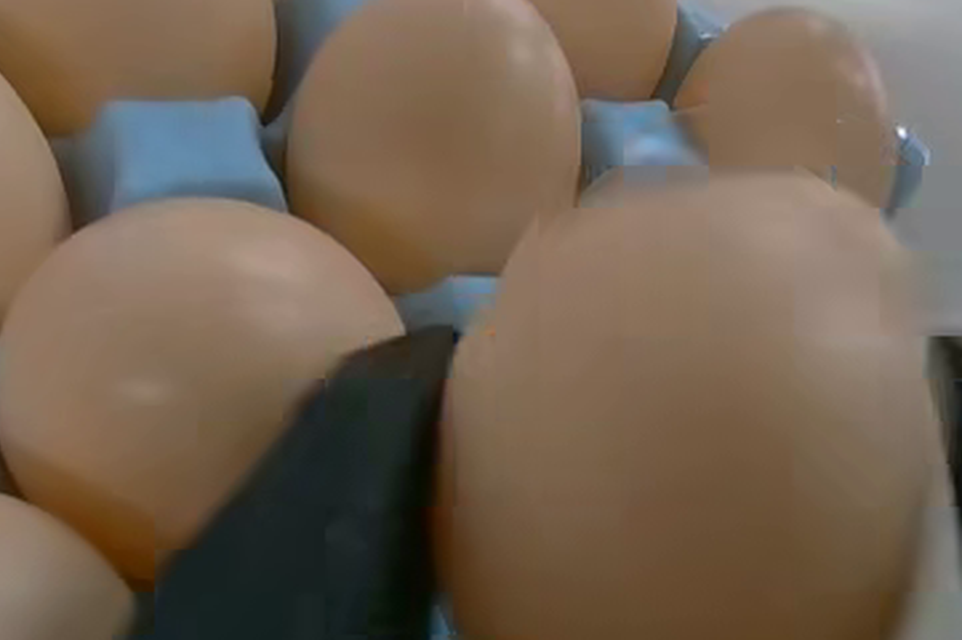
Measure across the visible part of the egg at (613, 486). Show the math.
True span: about 3.8 cm
Endpoints: (438, 486), (931, 486)
Apparent span = 931 - 438 = 493 px
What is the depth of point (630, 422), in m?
0.074
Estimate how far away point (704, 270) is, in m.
0.078
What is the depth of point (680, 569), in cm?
7.3
